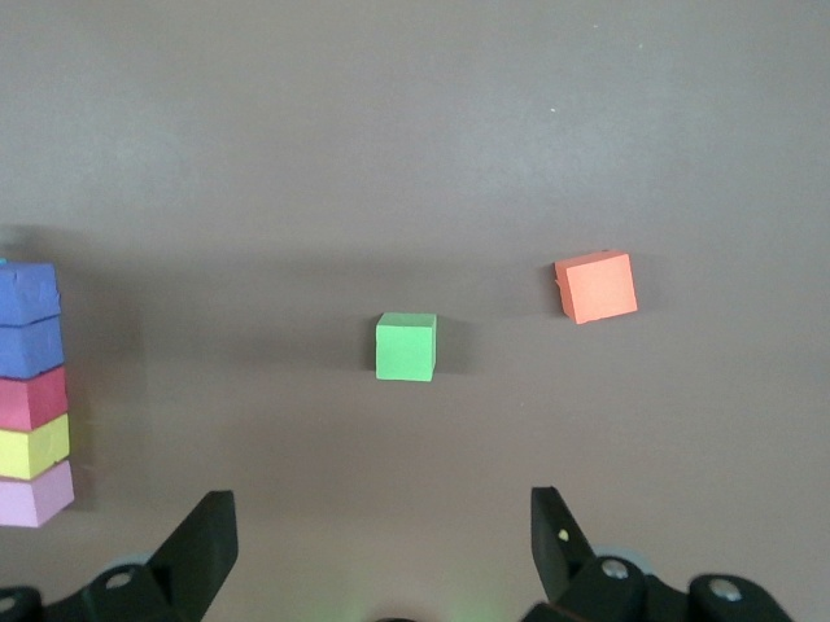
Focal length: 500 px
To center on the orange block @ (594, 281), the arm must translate right.
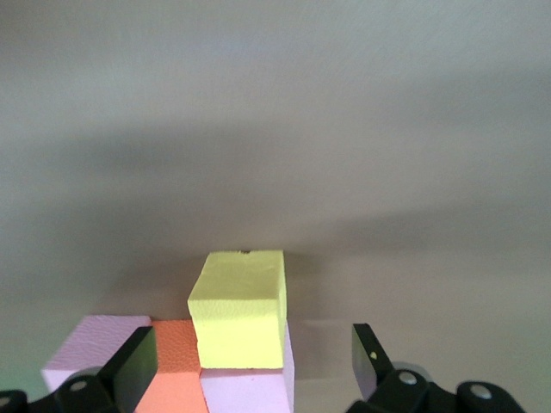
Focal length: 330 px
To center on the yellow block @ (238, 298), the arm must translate left.
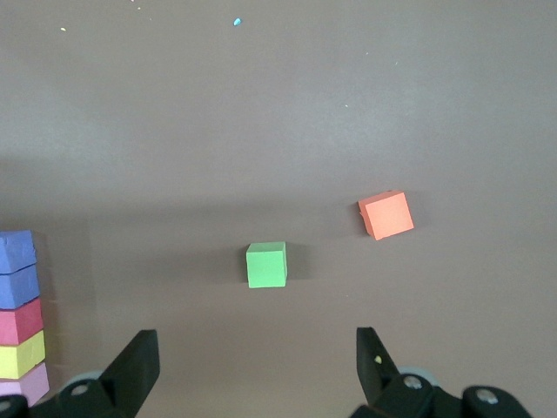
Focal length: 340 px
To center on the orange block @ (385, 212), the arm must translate right.
